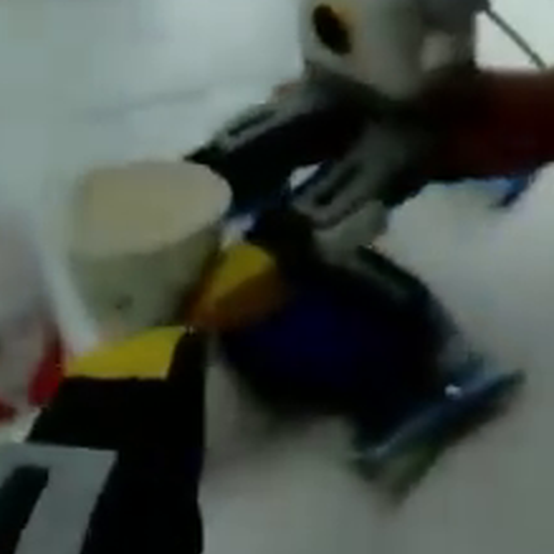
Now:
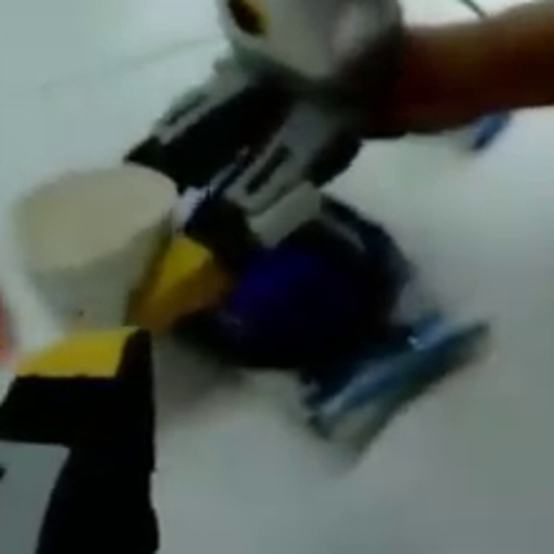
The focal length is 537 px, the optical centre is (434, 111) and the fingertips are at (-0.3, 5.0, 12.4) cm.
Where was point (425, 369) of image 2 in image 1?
[461, 417]
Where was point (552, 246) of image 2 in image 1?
out of view
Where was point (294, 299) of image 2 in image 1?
[340, 341]
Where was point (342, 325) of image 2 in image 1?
[388, 372]
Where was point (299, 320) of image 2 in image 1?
[345, 362]
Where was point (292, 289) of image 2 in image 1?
[338, 331]
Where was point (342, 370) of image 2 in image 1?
[390, 420]
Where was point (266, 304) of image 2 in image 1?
[314, 344]
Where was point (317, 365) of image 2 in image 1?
[364, 412]
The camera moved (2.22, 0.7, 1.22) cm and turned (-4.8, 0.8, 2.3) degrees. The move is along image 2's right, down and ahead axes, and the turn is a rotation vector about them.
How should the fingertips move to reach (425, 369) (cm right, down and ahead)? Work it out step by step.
Same point in image 1: (461, 417)
Lens distortion: too large to triangulate
Depth: about 22.7 cm
Right of the camera: about -0.4 cm
Down from the camera: about 11.9 cm
Offset = (right, down, depth) - fingertips = (-0.4, 11.9, 22.7) - (-0.3, 5.0, 12.4) = (-0.1, 6.9, 10.3) cm
Would the fingertips close on that exact spot? no
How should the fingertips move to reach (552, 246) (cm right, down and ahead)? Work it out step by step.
Same point in image 1: out of view, so can't triangulate
Depth: about 34.4 cm
Right of the camera: about 7.9 cm
Down from the camera: about 9.0 cm
Offset = (right, down, depth) - fingertips = (7.9, 9.0, 34.4) - (-0.3, 5.0, 12.4) = (8.2, 4.0, 22.0) cm
Would the fingertips close on that exact spot? no
